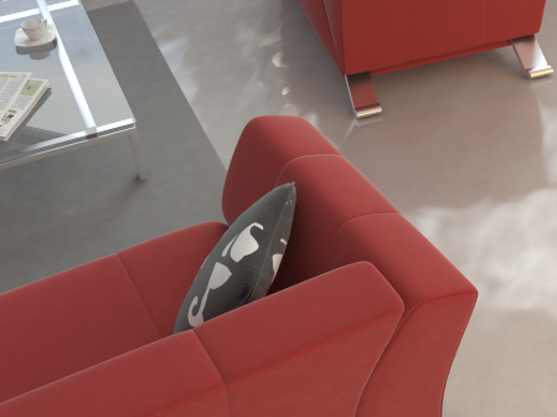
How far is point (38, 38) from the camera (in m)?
4.093
